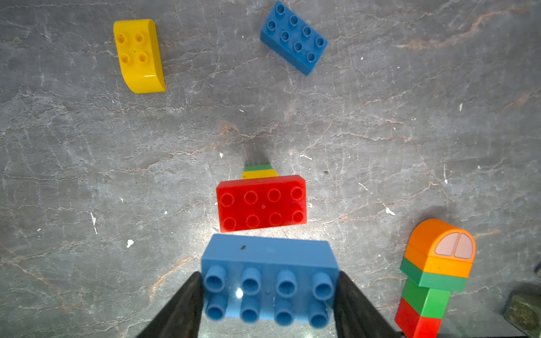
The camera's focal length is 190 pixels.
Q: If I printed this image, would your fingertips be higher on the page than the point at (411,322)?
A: yes
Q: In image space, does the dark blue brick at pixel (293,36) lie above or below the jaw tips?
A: above
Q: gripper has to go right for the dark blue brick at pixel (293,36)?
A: yes
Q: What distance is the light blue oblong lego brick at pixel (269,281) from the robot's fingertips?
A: 1.0 cm
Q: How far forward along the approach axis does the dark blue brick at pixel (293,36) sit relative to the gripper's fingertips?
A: 16.5 cm
